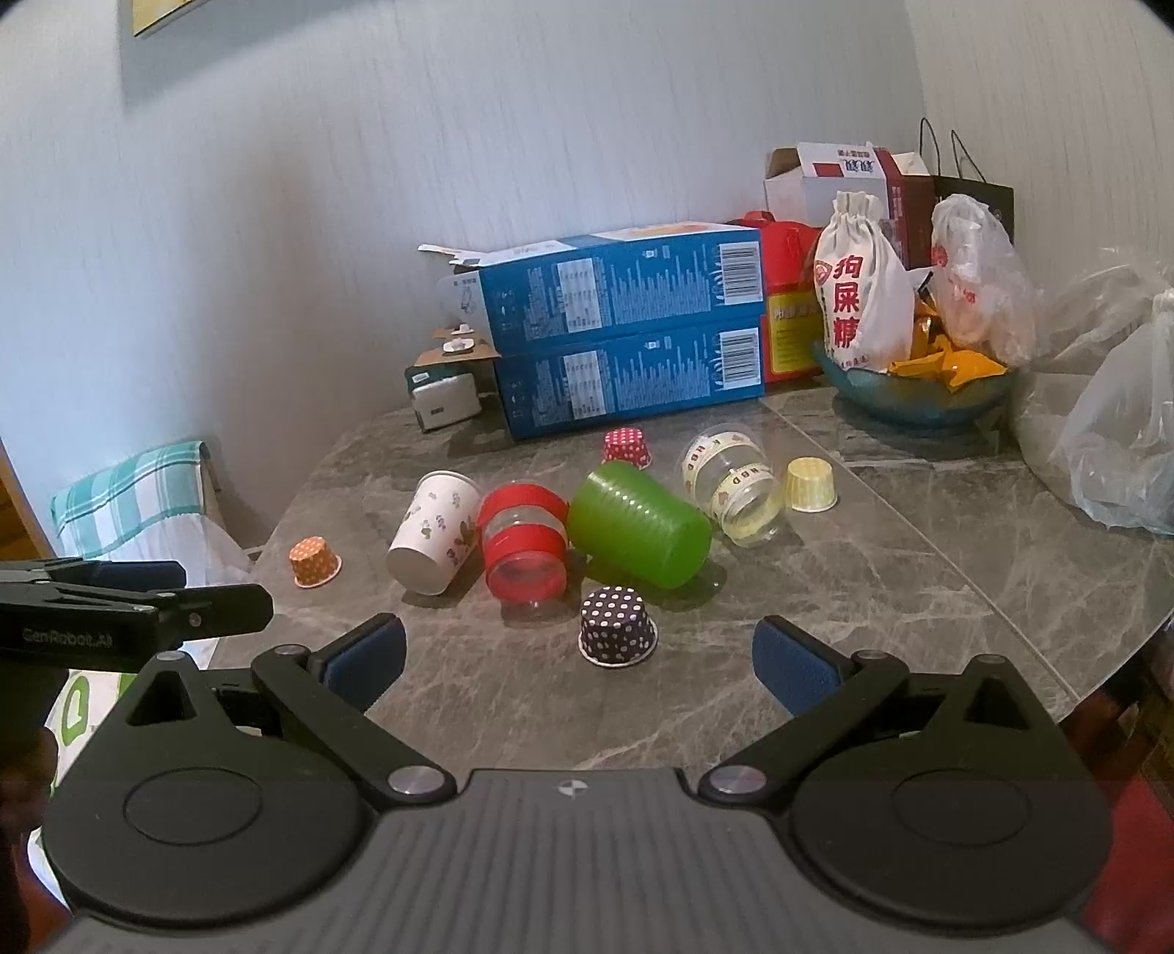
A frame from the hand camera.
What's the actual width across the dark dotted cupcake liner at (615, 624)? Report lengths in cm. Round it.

That'd be about 5 cm.

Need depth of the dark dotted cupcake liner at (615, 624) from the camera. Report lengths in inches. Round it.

I'd estimate 12 in.

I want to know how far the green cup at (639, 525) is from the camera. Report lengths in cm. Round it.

35 cm.

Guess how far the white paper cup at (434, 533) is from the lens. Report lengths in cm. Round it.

Estimated at 39 cm.

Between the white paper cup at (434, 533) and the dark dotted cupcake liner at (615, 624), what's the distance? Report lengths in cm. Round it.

Straight line: 16 cm.

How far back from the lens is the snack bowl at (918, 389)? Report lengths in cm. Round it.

The camera is 43 cm from the snack bowl at (918, 389).

